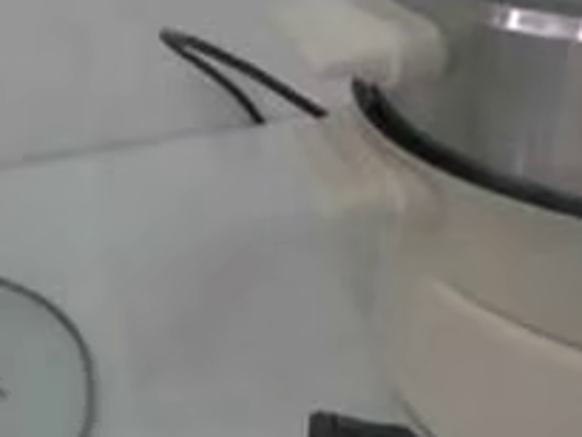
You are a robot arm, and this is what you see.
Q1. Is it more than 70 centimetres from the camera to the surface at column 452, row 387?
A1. No

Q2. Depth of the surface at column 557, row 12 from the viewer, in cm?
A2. 29.7 centimetres

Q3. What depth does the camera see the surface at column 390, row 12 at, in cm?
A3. 34.6 centimetres

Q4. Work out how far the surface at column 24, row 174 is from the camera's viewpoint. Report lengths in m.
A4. 0.695 metres

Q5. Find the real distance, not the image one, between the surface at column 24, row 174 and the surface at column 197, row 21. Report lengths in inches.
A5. 6.9 inches

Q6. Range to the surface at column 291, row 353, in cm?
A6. 50.9 centimetres

